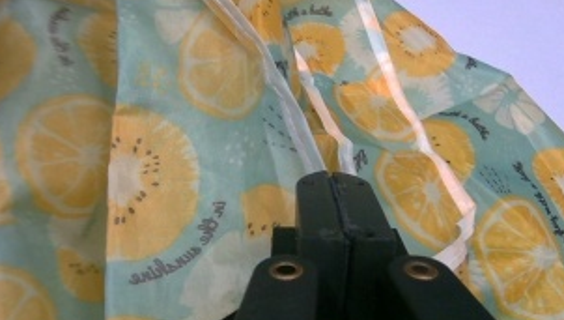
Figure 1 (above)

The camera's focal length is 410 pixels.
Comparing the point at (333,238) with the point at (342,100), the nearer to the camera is the point at (333,238).
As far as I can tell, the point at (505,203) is 163 mm from the camera.
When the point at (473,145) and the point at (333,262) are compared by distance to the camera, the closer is the point at (333,262).
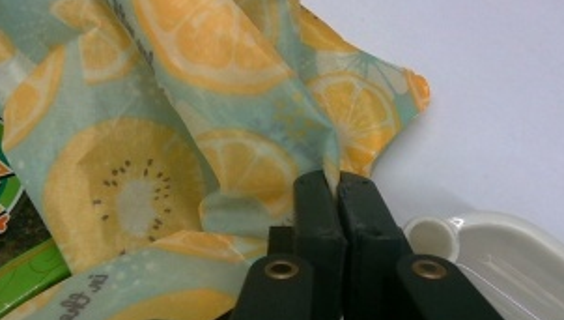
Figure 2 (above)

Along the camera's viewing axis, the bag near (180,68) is 84 mm out.
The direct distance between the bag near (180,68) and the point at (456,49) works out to 148 mm.
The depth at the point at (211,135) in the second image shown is 85 mm.
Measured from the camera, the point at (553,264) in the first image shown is 147 mm away.
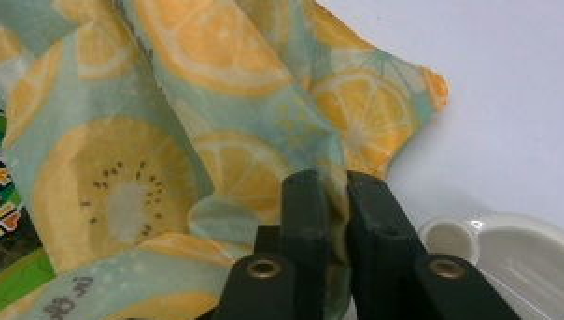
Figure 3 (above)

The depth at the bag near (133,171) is 93 mm.
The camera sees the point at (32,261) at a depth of 120 mm.
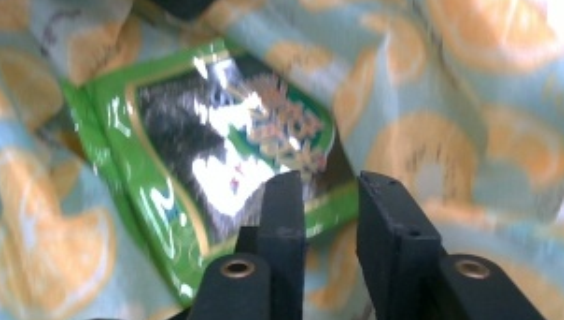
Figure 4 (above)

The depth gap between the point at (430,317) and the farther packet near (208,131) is 107 mm.
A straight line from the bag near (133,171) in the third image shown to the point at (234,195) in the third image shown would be 24 mm long.
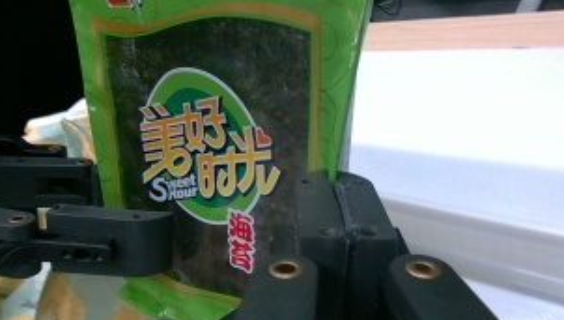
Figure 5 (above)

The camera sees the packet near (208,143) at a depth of 120 mm.
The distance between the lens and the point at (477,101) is 299 mm.
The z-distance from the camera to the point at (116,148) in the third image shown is 91 mm.
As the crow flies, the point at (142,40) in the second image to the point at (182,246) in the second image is 44 mm.
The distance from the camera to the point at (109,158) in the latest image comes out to 155 mm.
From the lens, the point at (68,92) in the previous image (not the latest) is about 177 mm away.
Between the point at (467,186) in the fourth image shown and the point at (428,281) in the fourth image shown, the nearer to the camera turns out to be the point at (428,281) in the fourth image shown.
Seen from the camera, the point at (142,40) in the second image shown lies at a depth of 87 mm.
